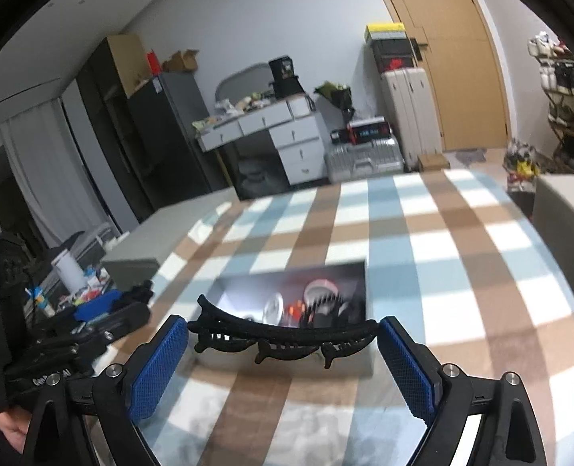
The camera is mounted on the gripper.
sensor-to-spot at <325, 75> distance: 174 cm
the spot at <122, 173> depth estimate: 231 cm
the spot at <381, 135> z distance from camera: 130 cm
viewer distance to the spot at <123, 67>: 164 cm
farther from camera (the spot at <172, 71> vs the spot at <399, 425>): the spot at <172, 71>
the spot at <415, 255> observed depth: 30 cm
distance the spot at <381, 135> to the spot at <172, 71>: 198 cm
